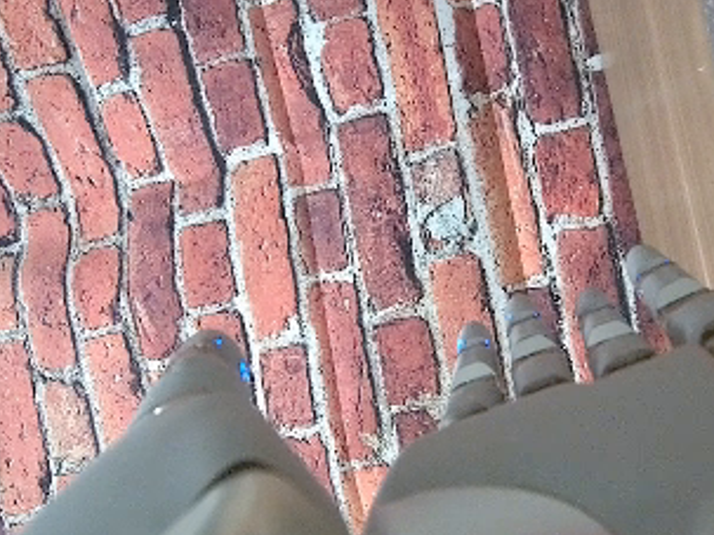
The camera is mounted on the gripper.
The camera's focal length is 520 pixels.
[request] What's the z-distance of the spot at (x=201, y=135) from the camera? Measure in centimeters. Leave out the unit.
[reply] 63.9
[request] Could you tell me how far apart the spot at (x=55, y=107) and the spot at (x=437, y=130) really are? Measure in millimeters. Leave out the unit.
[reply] 440
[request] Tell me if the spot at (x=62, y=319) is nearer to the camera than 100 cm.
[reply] Yes.
